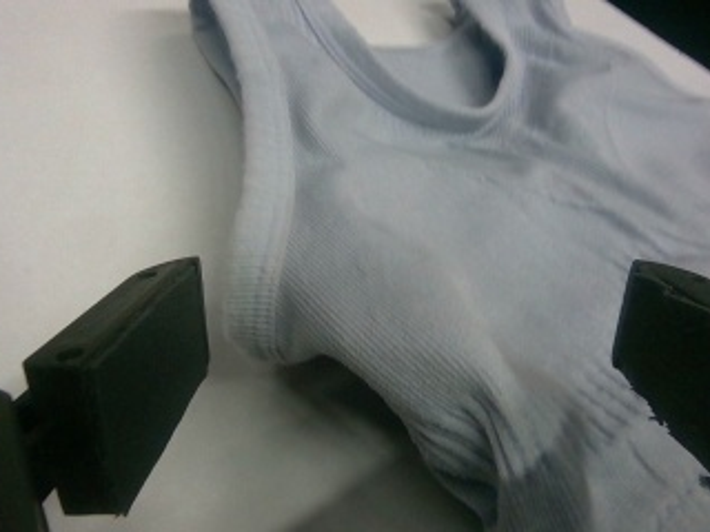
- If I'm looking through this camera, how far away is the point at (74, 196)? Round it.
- 6in
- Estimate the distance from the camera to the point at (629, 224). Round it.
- 8in
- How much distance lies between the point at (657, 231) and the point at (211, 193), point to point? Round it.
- 7in
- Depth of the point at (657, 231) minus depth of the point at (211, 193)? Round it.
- 1in
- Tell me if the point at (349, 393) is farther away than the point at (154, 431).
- yes
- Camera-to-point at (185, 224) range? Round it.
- 6in
